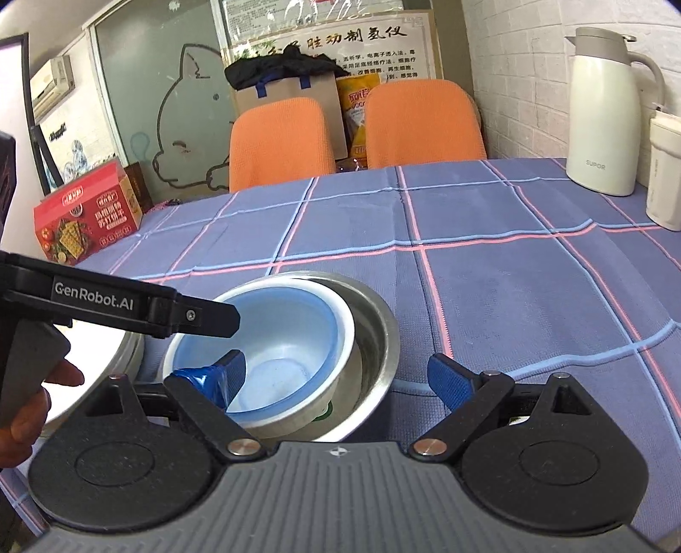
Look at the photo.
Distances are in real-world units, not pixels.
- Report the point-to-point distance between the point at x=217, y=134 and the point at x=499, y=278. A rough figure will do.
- 159 cm
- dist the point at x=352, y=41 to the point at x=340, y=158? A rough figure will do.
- 56 cm
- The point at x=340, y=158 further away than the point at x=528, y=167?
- yes
